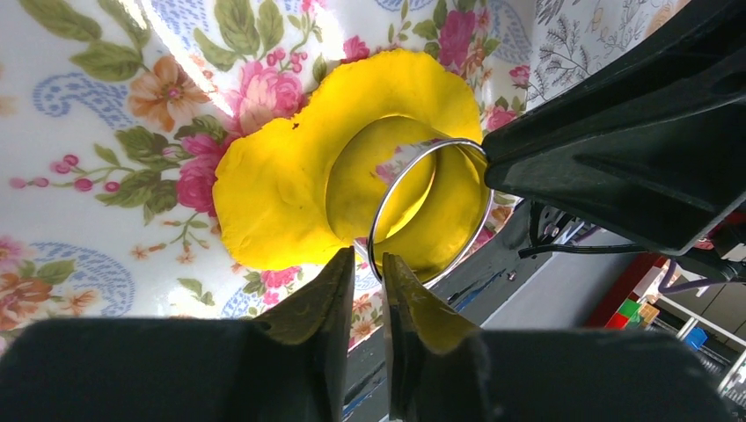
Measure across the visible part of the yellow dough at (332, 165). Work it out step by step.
Physical size ≈ 12.6 cm
Edge pixels: (224, 243), (457, 76)
Size in the image = √((457 - 224)² + (243 - 76)²) = 287 px
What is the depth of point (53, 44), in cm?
9.3
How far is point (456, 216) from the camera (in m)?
0.182
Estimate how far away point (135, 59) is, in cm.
10.4
